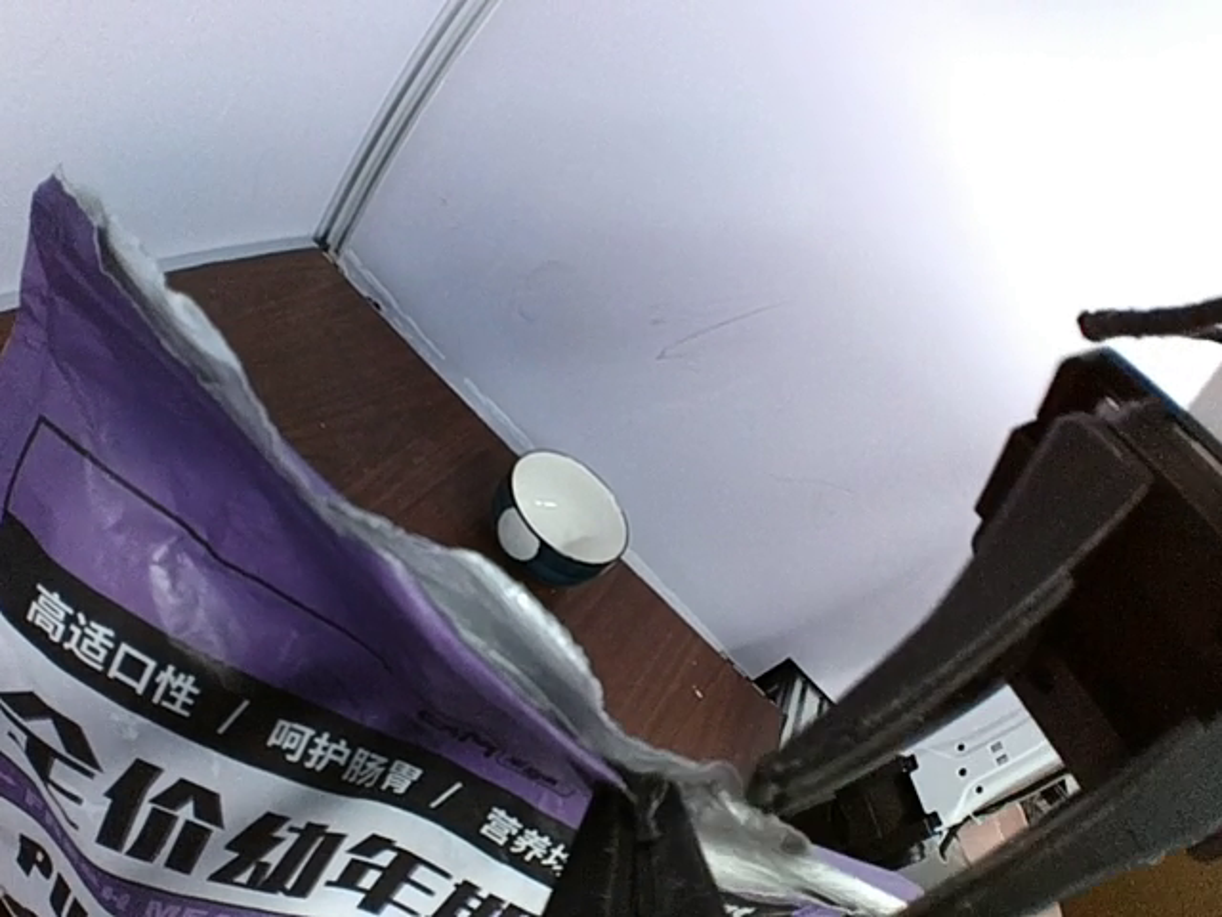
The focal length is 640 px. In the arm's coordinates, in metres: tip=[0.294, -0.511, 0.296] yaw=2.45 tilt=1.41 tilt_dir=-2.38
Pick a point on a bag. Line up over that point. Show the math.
Bag: pixel (281, 705)
Spot straight below the gripper: (468, 889)
Error right in the image ~ -0.055 m
Error up in the image ~ 0.013 m
Image right, in the arm's axes = (cos(yaw), sin(yaw)) = (cos(2.45), sin(2.45)) = (-0.770, 0.638)
Image up, in the arm's axes = (-sin(yaw), cos(yaw)) = (-0.638, -0.770)
Move = error right * image right + error up * image up = -0.055 * (-0.770, 0.638) + 0.013 * (-0.638, -0.770) = (0.034, -0.045) m
Target = tip + move = (0.294, -0.511) + (0.034, -0.045) = (0.328, -0.556) m
Length of the move = sqrt(0.034**2 + (-0.045)**2) = 0.056 m
Lined up before moving (within 0.02 m)? 0.056 >= 0.02, so no
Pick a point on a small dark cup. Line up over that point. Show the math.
Small dark cup: pixel (558, 520)
Spot straight below the gripper: (468, 889)
Error right in the image ~ 0.088 m
Error up in the image ~ 0.351 m
Image right, in the arm's axes = (cos(yaw), sin(yaw)) = (cos(2.45), sin(2.45)) = (-0.770, 0.638)
Image up, in the arm's axes = (-sin(yaw), cos(yaw)) = (-0.638, -0.770)
Move = error right * image right + error up * image up = 0.088 * (-0.770, 0.638) + 0.351 * (-0.638, -0.770) = (-0.292, -0.214) m
Target = tip + move = (0.294, -0.511) + (-0.292, -0.214) = (0.002, -0.725) m
Length of the move = sqrt((-0.292)**2 + (-0.214)**2) = 0.362 m
Lined up before moving (within 0.02 m)? 0.362 >= 0.02, so no
